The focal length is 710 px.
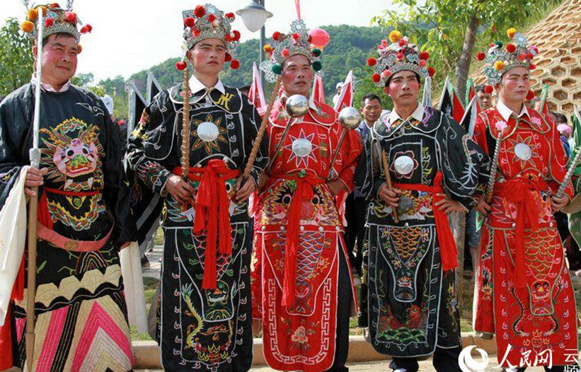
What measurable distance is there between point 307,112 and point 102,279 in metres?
1.78

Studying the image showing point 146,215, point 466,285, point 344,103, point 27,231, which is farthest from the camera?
point 466,285

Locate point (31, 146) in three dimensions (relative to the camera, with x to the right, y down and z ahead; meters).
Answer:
(-1.49, -0.23, 4.05)

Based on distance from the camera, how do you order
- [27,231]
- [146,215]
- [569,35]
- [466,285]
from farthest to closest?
1. [569,35]
2. [466,285]
3. [146,215]
4. [27,231]

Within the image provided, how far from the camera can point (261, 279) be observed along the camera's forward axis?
4.88 metres

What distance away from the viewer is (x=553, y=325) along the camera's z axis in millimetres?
4969

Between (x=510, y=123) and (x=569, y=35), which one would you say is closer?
(x=510, y=123)

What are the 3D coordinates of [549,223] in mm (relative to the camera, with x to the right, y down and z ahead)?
(1819, 261, 4978)

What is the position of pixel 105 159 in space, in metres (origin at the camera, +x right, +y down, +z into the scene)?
(-1.13, -0.16, 4.33)

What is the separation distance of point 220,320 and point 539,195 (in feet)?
7.82

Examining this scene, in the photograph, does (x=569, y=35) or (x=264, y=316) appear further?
(x=569, y=35)

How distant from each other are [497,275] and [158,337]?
2.39 meters

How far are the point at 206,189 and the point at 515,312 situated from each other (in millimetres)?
2359

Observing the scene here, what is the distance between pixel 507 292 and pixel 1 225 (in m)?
3.34

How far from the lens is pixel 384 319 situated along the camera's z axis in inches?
195

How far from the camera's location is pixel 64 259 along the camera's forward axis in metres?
4.09

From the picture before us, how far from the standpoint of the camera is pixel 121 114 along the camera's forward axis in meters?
36.3

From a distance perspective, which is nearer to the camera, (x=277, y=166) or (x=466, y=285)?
(x=277, y=166)

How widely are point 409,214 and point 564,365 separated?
154 cm

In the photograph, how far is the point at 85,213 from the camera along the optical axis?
13.6 ft

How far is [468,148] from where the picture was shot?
4981mm

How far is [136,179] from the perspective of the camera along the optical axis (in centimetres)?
469

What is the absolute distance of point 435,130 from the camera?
492 cm
